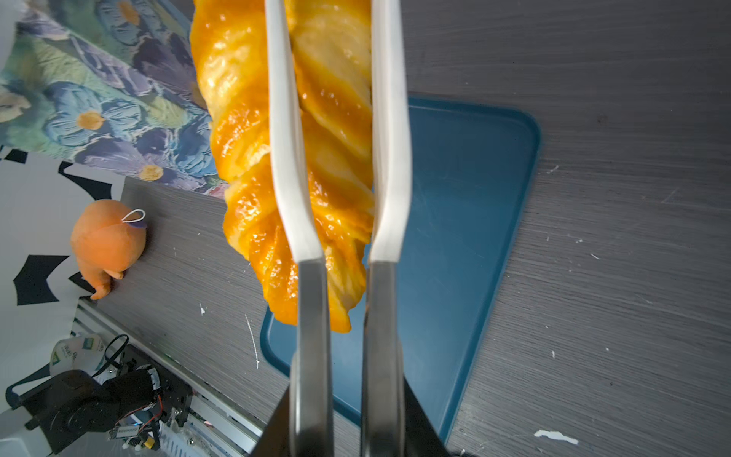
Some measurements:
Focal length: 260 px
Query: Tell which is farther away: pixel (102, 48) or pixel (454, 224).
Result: Pixel (454, 224).
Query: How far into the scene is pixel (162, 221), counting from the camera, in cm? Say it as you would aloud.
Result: Fifty-one centimetres.
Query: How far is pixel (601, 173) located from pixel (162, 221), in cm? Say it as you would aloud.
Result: Sixty-seven centimetres.
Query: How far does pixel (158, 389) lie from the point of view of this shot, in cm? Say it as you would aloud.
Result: Forty-five centimetres.
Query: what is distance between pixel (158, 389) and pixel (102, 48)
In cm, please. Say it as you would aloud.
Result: Forty-nine centimetres.
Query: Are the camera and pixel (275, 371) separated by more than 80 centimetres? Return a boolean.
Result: False
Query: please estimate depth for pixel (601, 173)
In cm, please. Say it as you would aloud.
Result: Twenty-five centimetres.
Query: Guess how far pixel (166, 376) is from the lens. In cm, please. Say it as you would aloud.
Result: Forty-five centimetres.
